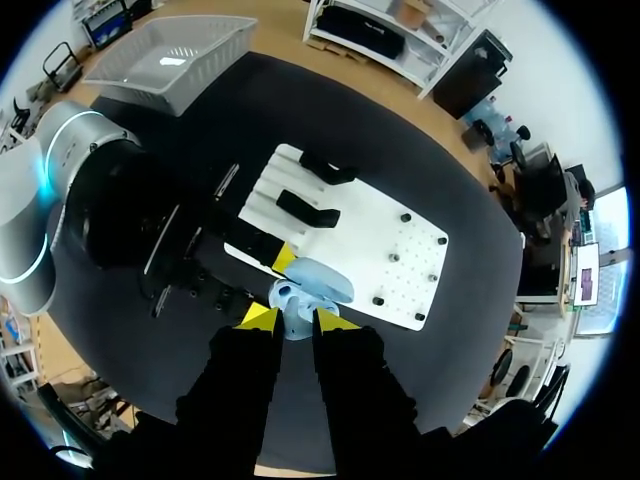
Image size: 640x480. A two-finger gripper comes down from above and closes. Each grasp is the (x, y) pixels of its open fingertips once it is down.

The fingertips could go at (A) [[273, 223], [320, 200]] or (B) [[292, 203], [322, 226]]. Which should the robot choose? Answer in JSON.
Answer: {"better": "A", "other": "too_narrow"}

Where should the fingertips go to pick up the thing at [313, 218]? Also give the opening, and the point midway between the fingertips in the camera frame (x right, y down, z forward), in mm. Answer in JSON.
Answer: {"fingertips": [[297, 230], [311, 198]], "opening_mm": 43, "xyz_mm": [-2, -23, 245]}

